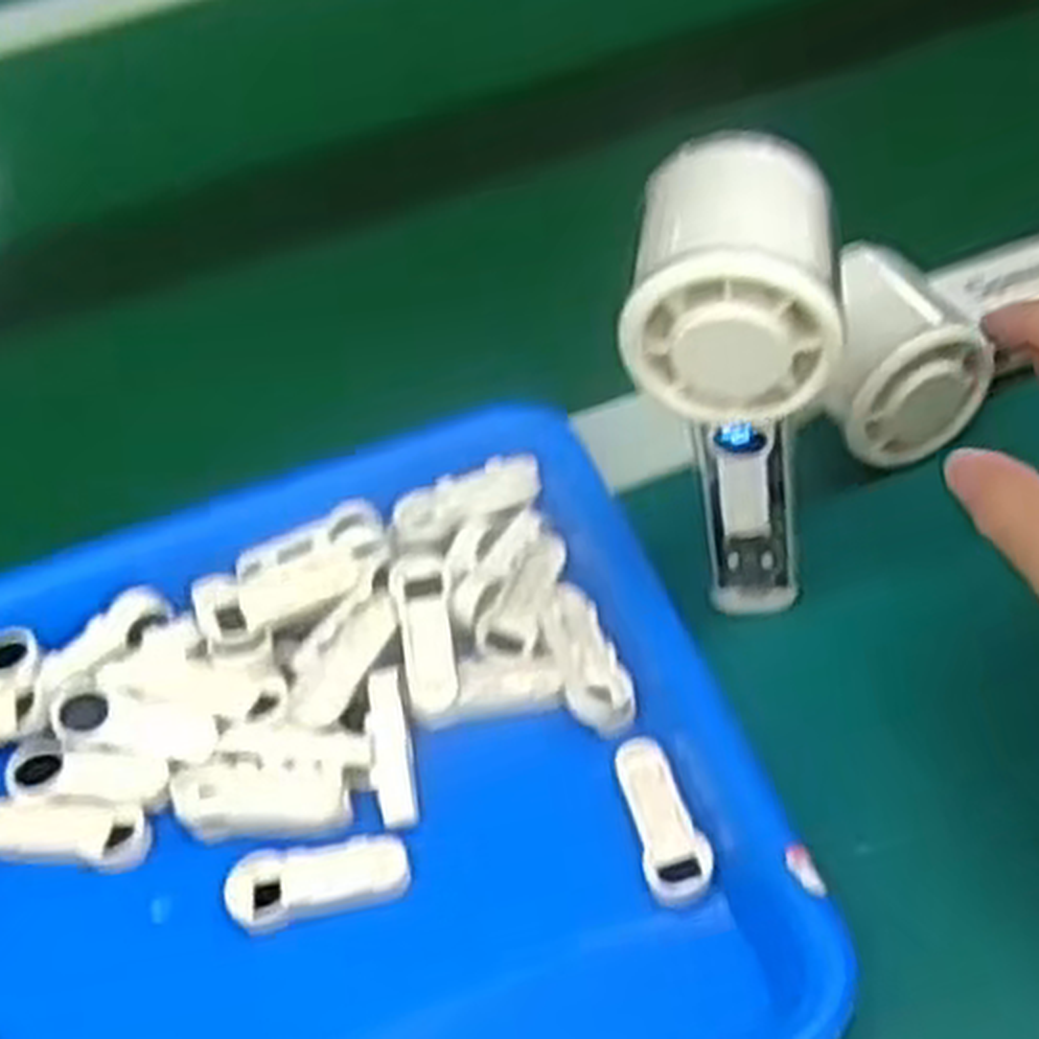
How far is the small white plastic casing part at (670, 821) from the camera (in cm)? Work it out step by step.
Edge pixels: (642, 736), (688, 903)
Actual span ≈ 5.0 cm
Span in the image = √((688 - 642)² + (903 - 736)²) = 173 px
Focal length ≈ 1440 px
Depth = focal length · actual span / span in the image = 1440 · 5.0 / 173 = 41.6 cm
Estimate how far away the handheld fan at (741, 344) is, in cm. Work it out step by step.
Edge pixels: (799, 147), (714, 607)
Actual span ≈ 13.9 cm
Span in the image = √((799 - 714)² + (607 - 147)²) = 468 px
Depth = focal length · actual span / span in the image = 1440 · 13.9 / 468 = 42.8 cm
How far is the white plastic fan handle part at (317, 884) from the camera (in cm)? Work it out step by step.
Edge pixels: (223, 900), (408, 853)
Actual span ≈ 5.5 cm
Span in the image = √((408 - 223)² + (900 - 853)²) = 191 px
Depth = focal length · actual span / span in the image = 1440 · 5.5 / 191 = 41.5 cm
